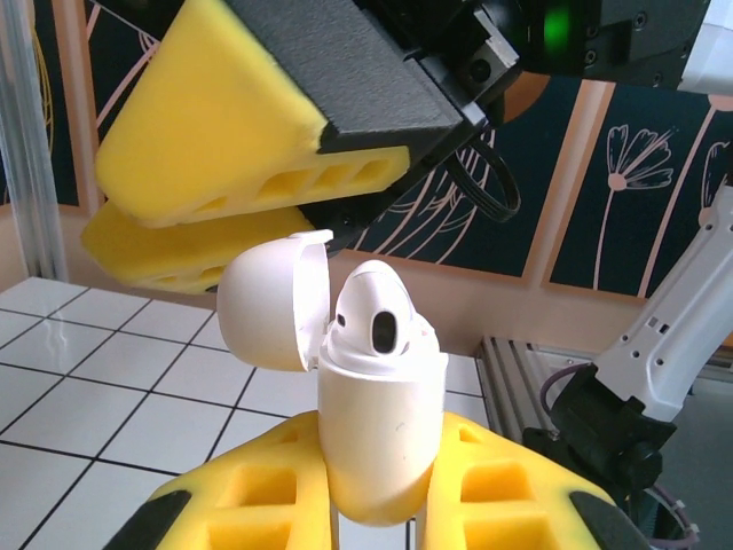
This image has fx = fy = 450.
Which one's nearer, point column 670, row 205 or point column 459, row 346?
Point column 670, row 205.
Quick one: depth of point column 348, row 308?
About 2.8in.
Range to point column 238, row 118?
About 3.0in.
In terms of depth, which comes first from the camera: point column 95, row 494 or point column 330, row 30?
Point column 330, row 30.
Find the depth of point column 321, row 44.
About 3.4in.
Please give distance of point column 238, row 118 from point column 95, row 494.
About 17.3in.
